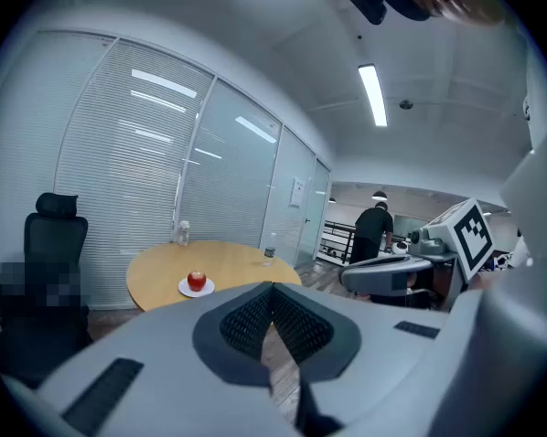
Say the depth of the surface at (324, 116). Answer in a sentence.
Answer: The surface at (324, 116) sits about 105.2 inches away.
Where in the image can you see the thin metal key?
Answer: There isn't a thin metal key in this view.
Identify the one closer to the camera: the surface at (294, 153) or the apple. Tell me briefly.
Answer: Closer: the apple
